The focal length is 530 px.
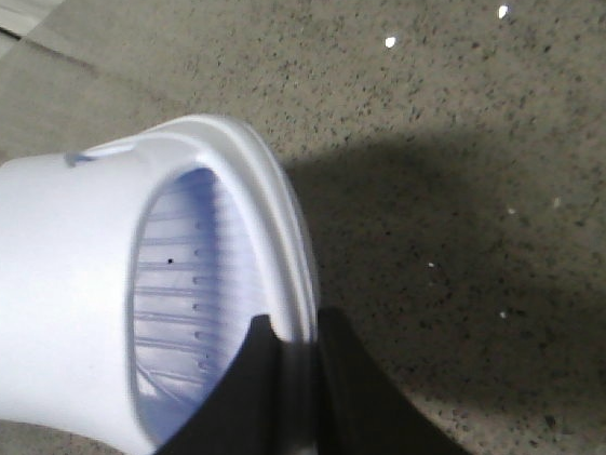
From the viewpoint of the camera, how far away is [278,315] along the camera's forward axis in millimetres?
103

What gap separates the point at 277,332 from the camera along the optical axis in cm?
10.2

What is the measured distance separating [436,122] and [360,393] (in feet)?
0.556

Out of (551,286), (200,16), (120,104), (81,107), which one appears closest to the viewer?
(551,286)

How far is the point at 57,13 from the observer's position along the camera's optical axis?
739 millimetres

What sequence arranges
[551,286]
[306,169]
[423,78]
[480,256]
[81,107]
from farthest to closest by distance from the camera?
[81,107]
[306,169]
[423,78]
[480,256]
[551,286]

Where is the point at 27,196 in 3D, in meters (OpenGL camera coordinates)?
(-0.074, 0.008, -0.142)

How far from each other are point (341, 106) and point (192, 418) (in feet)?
0.713

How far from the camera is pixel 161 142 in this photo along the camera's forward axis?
0.133 meters

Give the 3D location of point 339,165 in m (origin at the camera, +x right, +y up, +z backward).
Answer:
(0.018, 0.031, -0.263)

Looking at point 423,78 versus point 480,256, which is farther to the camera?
point 423,78

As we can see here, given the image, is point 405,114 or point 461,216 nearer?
point 461,216

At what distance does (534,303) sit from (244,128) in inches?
4.62

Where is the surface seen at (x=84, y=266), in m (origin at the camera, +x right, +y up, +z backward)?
(-0.052, -0.009, -0.126)

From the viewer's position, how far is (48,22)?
768 millimetres

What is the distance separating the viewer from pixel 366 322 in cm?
22.8

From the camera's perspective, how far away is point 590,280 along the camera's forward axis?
0.558 ft

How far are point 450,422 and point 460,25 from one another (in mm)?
163

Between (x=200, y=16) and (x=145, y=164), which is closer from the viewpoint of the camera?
(x=145, y=164)

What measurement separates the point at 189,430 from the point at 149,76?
430mm

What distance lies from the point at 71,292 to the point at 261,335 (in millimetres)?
52

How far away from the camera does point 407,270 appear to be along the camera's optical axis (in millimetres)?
220

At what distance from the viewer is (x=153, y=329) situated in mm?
157
